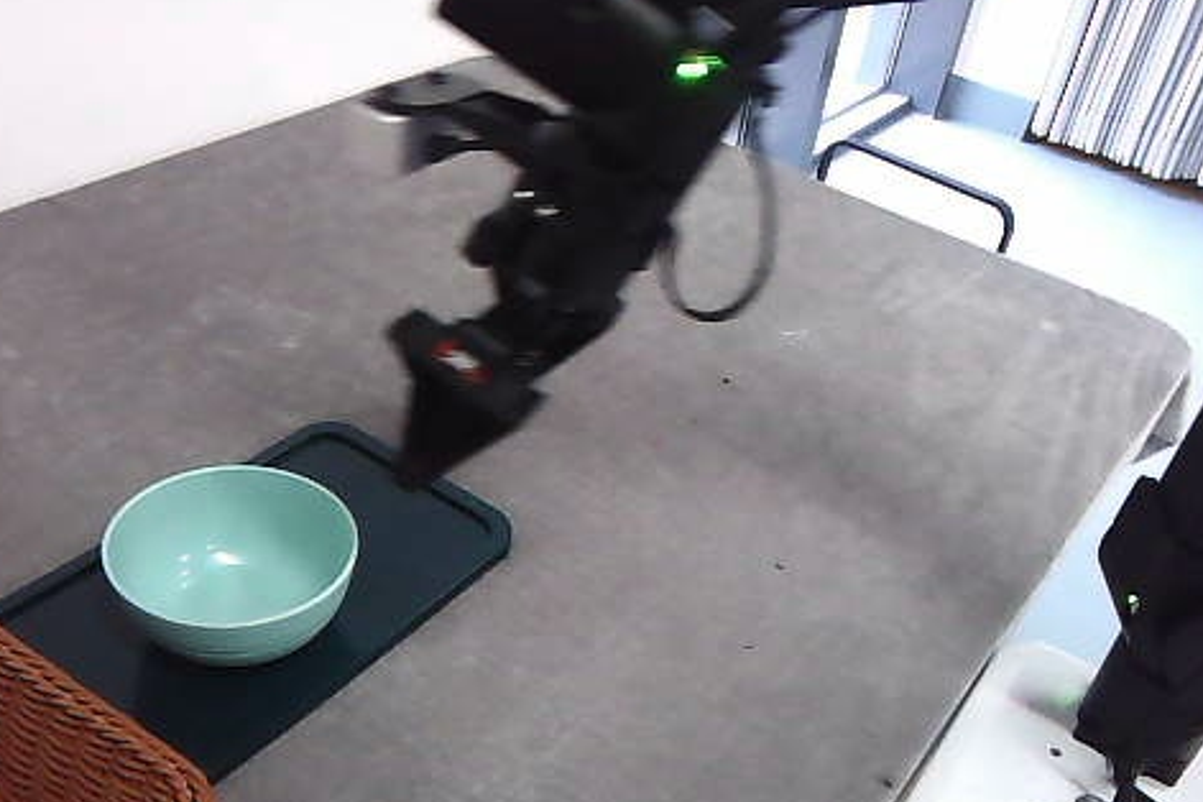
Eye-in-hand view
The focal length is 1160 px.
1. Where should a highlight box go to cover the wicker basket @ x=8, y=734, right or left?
Left
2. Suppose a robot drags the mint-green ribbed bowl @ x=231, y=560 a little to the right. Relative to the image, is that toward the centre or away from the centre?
Toward the centre
